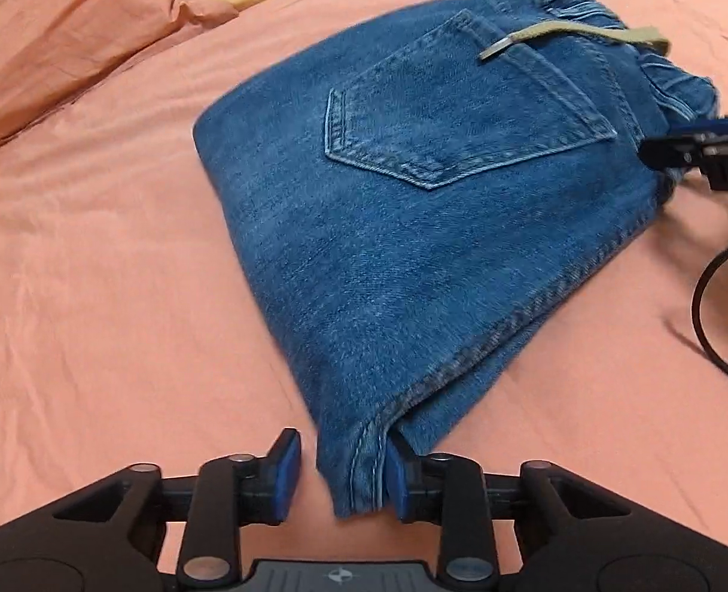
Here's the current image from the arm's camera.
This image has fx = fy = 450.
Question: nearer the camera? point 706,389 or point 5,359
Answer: Point 706,389.

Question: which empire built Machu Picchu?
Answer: The Inca Empire

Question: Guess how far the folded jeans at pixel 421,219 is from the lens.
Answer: 197 mm.

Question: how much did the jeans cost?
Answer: The photo doesn't show a price, so I can't tell what they cost.

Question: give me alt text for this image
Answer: A gripper at the edge of a folded pair of blue jeans lying on a peach-coloured sheet.

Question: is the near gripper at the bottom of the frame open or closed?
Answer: It's open, with a gap between its two fingers.

